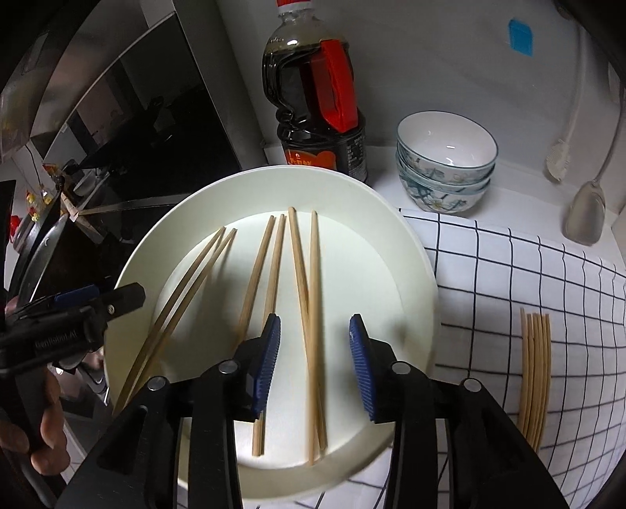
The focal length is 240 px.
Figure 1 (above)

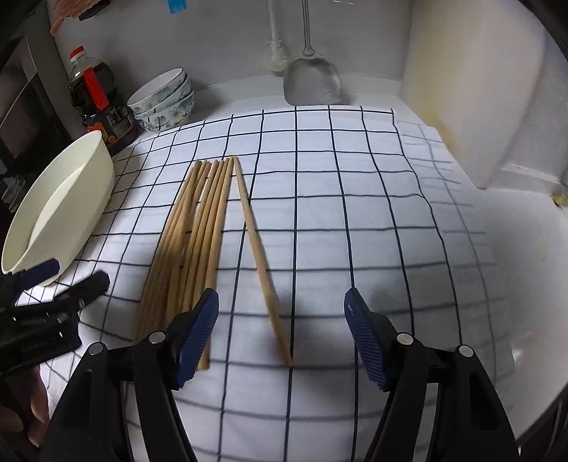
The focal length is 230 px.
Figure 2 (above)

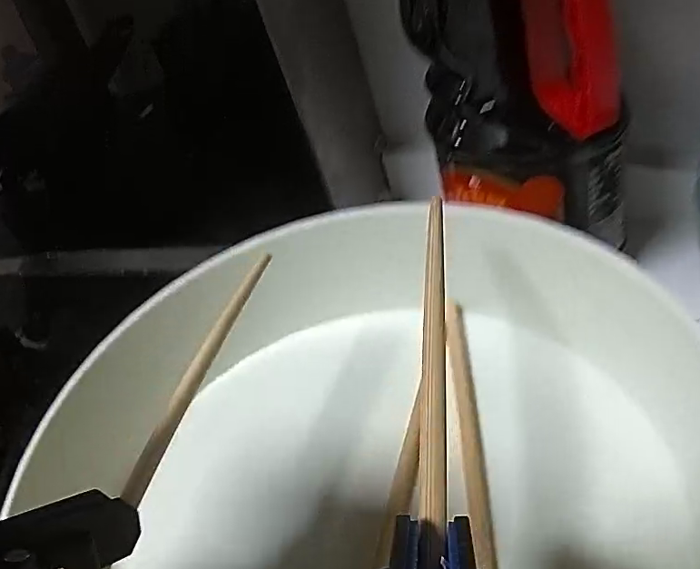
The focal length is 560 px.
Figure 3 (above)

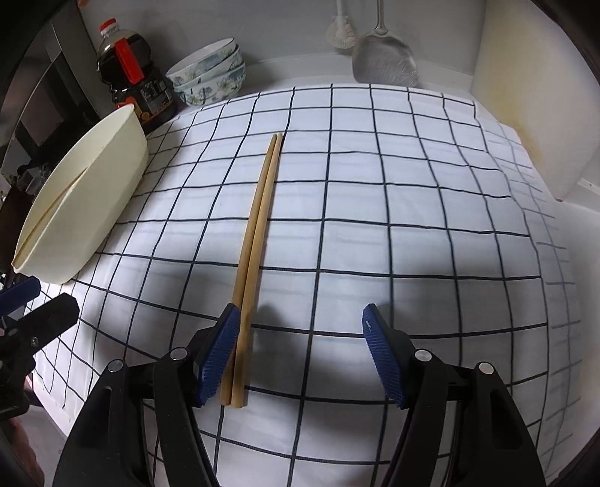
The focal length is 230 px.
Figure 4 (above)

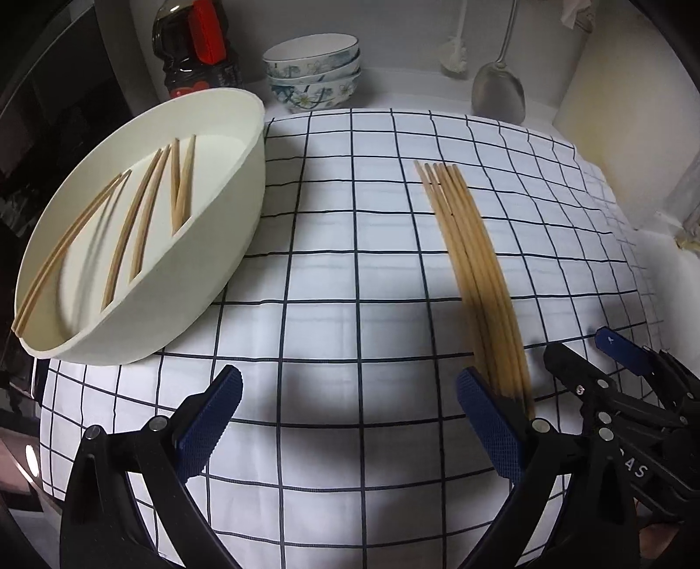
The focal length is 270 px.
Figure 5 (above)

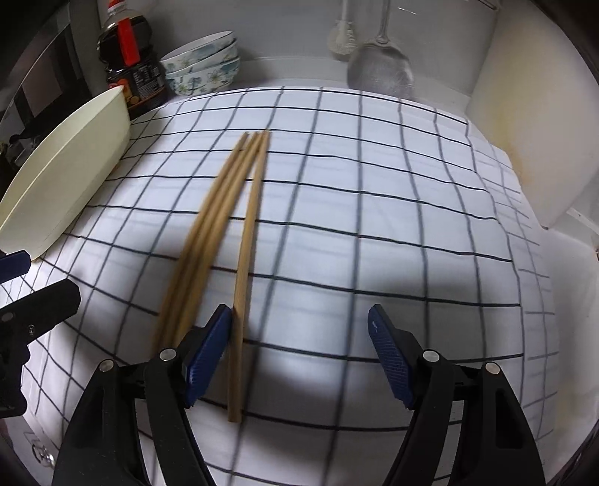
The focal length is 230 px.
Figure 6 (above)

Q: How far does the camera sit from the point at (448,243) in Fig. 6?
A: ~0.142 metres
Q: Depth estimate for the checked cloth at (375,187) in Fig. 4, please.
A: ~0.169 metres
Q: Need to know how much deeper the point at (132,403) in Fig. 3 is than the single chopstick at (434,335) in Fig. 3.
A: ~0.098 metres
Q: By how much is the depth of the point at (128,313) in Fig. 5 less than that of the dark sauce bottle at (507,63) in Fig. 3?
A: 0.123 metres
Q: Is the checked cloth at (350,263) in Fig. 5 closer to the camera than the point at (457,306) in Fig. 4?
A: no
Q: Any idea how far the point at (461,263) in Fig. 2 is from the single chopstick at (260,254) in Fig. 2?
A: ~0.190 metres
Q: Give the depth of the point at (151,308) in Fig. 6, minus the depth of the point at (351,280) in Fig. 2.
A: -0.051 metres
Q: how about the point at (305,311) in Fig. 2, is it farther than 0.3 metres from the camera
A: no
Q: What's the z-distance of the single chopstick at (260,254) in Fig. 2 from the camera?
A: ~0.191 metres
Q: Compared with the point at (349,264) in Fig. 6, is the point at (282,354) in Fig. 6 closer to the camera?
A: yes
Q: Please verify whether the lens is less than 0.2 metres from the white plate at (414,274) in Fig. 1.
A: yes
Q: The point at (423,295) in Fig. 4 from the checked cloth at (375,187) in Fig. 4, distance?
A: ~0.090 metres
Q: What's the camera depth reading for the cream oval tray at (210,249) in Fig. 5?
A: ~0.127 metres
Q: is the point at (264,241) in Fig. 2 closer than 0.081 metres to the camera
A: no
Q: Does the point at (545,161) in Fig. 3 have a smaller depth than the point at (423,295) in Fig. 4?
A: no
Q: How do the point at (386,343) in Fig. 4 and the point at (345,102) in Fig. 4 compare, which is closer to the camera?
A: the point at (386,343) in Fig. 4
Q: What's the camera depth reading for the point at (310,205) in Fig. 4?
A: ~0.168 metres
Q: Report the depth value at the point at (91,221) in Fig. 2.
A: ~0.214 metres
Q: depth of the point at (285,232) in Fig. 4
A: ~0.160 metres
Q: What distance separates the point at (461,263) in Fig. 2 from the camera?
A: ~0.163 metres
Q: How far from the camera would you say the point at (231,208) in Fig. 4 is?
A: ~0.178 metres
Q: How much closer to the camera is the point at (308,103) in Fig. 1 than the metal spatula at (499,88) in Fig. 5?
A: 0.044 metres
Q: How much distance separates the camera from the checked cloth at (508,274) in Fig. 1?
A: ~0.197 metres
